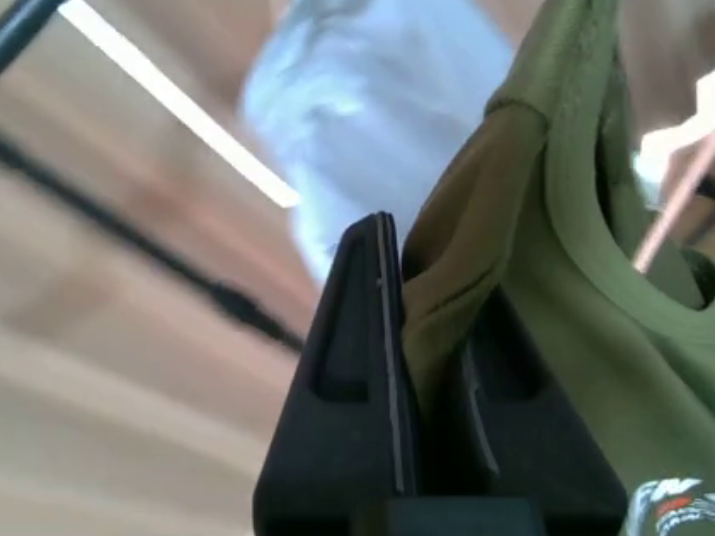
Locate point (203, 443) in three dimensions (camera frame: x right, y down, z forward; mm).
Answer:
(-278, 314, 1001)

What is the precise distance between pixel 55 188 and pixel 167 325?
445 millimetres

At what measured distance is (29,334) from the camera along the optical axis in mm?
736

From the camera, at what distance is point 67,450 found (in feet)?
2.816

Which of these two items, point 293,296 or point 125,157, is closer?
point 125,157

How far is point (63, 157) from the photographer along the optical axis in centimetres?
64.5

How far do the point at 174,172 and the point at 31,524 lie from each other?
63.4cm

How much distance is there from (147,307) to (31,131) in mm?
287

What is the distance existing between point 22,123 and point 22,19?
332mm

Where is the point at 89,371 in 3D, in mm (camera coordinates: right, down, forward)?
(-391, 150, 808)

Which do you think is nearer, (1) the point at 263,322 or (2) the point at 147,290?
(1) the point at 263,322

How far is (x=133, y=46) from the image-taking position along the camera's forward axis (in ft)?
2.069

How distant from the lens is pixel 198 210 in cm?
76.6

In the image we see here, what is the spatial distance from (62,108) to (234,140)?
0.208 meters

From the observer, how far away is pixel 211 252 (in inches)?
31.89

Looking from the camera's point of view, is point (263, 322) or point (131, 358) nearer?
point (263, 322)

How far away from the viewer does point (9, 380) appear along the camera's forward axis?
29.67 inches

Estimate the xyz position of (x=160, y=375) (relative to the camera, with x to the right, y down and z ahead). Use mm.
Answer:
(-311, 168, 877)

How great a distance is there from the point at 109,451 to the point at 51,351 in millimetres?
229

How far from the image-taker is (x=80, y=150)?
25.68 inches

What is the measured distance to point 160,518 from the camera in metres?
1.043
